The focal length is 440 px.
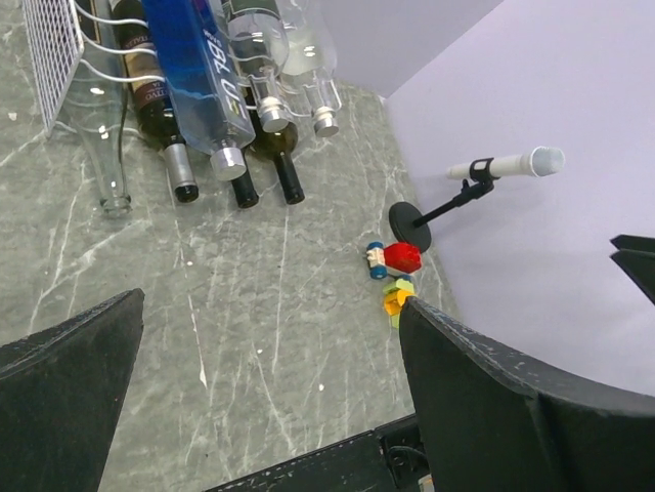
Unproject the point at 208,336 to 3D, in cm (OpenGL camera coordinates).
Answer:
(-14.4, -10.9, -52.0)

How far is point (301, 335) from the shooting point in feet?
2.034

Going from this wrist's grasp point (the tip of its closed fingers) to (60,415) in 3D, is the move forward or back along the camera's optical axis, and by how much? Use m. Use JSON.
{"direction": "back", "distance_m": 0.059}

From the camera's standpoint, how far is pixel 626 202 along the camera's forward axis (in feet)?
2.539

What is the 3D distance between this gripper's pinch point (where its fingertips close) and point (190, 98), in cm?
38.3

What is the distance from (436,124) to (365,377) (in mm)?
621

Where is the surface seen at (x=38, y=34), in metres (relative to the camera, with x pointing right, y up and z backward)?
(-0.333, 0.244, -0.478)

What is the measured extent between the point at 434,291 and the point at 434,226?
0.594 feet

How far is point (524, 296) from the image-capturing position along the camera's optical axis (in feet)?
2.895

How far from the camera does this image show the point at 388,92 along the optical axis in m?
1.109

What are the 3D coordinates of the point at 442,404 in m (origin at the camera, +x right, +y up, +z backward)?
(0.028, -0.039, -0.112)

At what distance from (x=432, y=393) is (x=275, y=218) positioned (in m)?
0.578

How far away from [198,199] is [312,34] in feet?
0.964

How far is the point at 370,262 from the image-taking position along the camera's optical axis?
30.48 inches

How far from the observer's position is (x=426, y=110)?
1046 millimetres

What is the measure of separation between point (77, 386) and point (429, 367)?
0.292 feet

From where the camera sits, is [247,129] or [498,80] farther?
[498,80]

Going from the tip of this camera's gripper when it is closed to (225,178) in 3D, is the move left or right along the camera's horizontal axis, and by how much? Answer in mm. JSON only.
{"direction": "left", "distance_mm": 91}

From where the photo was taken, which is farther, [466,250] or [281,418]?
[466,250]

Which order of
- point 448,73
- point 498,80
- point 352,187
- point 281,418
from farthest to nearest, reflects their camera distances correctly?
point 448,73 > point 498,80 > point 352,187 > point 281,418

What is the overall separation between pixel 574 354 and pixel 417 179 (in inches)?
18.68

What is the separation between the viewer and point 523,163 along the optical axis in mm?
748

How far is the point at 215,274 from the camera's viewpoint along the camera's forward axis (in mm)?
563

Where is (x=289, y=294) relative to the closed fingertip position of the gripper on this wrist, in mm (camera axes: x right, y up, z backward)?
(-37, -52, -488)

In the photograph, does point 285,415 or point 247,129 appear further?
point 285,415

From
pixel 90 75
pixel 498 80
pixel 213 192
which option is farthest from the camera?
pixel 498 80

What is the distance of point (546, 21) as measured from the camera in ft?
2.865
